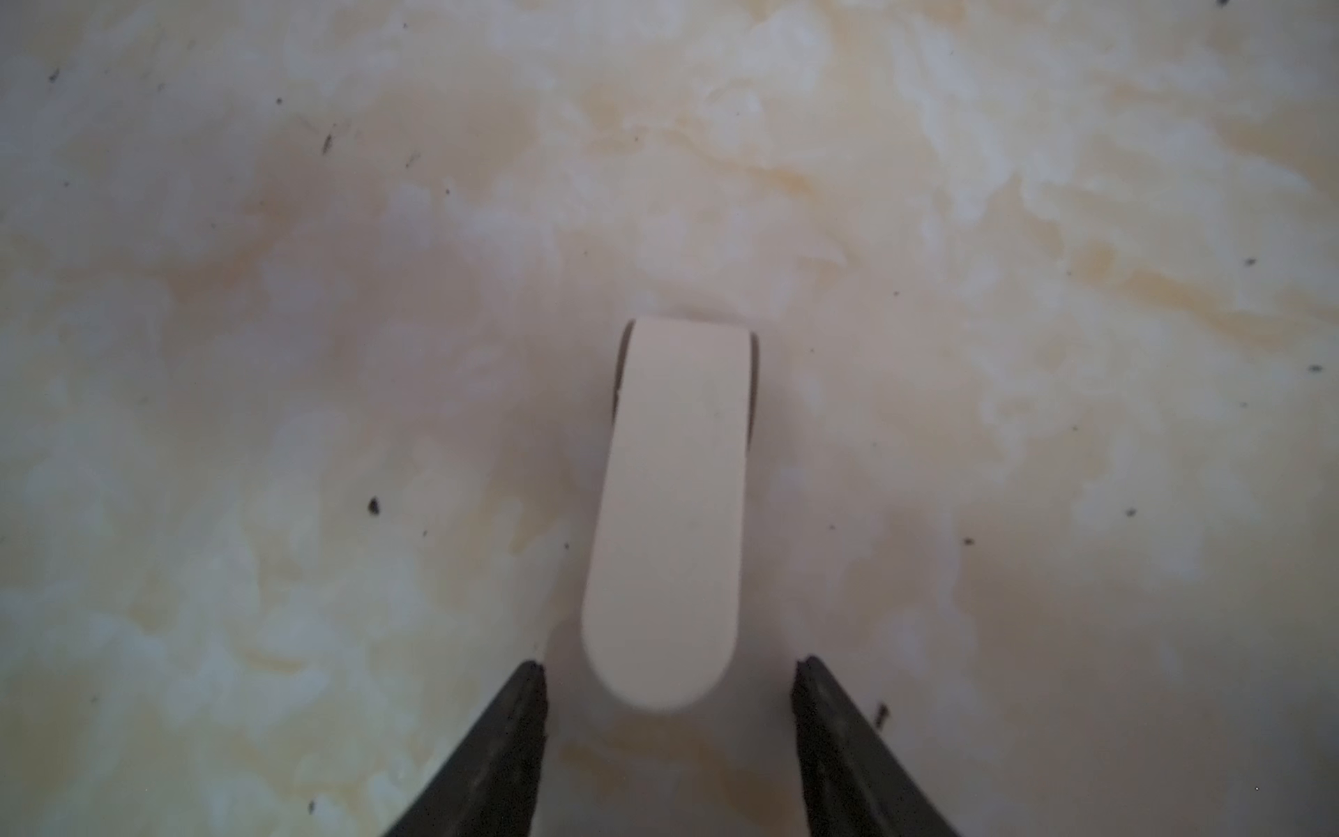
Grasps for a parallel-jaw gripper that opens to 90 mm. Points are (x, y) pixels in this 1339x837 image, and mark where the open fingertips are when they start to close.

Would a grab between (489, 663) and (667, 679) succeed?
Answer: No

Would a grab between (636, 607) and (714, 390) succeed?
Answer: No

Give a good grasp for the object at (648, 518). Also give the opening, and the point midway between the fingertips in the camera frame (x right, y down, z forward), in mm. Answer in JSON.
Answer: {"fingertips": [[570, 483], [786, 503]], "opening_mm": 45, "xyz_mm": [2, 15, 98]}

